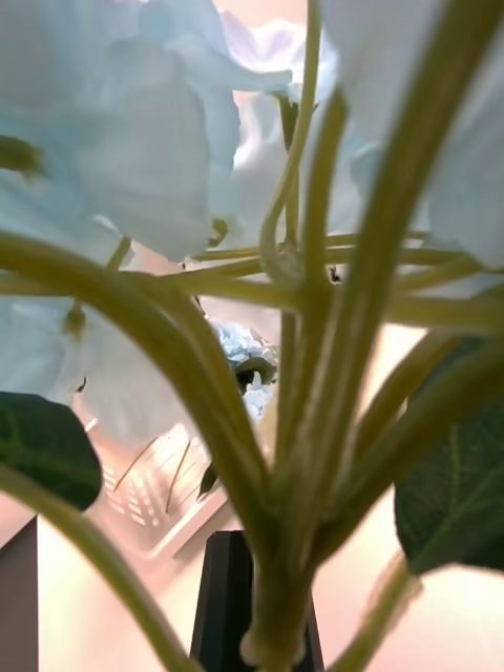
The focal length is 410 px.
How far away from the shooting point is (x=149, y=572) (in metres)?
0.535

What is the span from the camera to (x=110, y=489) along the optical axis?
0.627m

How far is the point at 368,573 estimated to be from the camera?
380 millimetres

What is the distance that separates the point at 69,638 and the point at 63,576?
0.115 metres

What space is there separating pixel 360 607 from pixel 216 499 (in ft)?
0.695

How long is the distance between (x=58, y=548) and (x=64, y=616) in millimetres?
146

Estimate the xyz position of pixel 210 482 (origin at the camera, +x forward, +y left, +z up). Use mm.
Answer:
(527, 46, -185)

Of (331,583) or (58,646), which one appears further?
(58,646)

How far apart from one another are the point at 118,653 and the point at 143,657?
0.045m

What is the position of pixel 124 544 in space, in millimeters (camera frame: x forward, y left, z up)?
(521, 155, -263)

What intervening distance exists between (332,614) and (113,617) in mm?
304

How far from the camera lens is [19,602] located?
6.253ft

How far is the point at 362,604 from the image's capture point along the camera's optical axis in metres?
0.364

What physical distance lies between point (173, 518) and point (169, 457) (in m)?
0.129

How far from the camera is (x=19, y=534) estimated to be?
7.819ft

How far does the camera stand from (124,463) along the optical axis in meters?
0.731

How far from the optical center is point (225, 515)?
533 millimetres

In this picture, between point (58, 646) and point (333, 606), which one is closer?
point (333, 606)

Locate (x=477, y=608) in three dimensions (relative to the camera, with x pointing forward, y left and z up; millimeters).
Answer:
(315, -178, -210)

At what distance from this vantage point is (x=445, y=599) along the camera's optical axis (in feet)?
1.087
